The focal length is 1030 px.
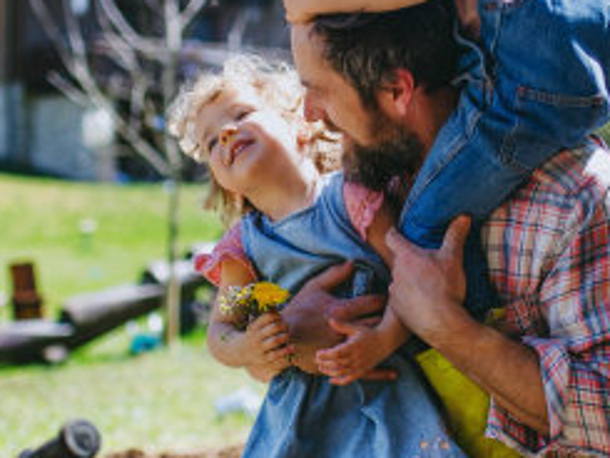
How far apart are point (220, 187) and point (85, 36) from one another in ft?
67.8

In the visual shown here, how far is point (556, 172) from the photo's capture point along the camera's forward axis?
6.66ft

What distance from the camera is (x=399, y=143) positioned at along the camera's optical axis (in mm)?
2173

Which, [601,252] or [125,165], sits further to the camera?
[125,165]

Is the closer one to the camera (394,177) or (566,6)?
(566,6)

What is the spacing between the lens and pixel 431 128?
218cm

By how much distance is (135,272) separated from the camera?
1387 cm

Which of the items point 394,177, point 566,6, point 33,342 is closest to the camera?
point 566,6

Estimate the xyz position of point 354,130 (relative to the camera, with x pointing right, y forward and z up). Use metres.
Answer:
(0.11, 2.16, 0.21)

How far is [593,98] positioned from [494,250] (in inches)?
15.1

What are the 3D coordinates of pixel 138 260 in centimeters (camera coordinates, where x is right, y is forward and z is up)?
(-238, 1474, -44)

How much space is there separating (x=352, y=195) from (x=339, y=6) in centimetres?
44

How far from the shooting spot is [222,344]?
2308 mm

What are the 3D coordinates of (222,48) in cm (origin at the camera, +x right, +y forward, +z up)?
(-179, 2245, 395)

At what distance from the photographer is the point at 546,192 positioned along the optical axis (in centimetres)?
202

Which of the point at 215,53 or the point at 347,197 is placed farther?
the point at 215,53

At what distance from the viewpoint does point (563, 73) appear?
1.86 m

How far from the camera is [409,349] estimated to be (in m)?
2.24

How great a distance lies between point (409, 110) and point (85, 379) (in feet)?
20.3

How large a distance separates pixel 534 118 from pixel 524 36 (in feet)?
0.49

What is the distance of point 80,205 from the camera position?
17.9 metres

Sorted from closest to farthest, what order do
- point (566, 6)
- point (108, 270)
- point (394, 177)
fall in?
point (566, 6)
point (394, 177)
point (108, 270)

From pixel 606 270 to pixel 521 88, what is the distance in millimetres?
399
